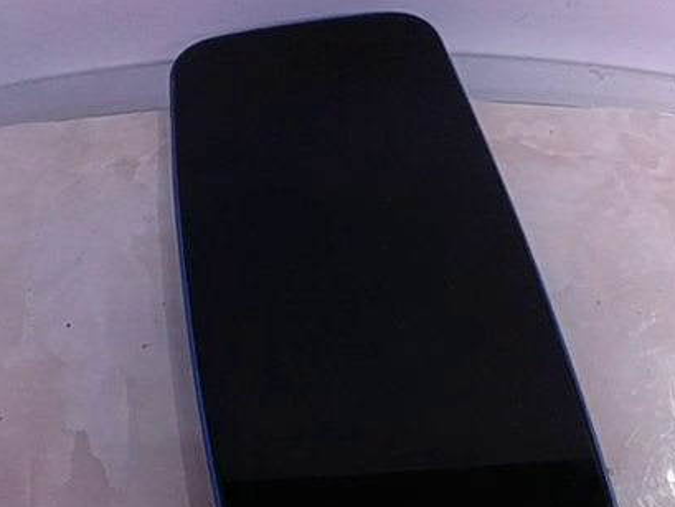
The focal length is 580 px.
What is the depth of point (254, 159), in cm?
12.2
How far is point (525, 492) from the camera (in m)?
0.101
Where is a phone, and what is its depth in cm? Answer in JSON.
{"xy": [411, 479], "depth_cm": 10.1}
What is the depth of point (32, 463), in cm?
10.4
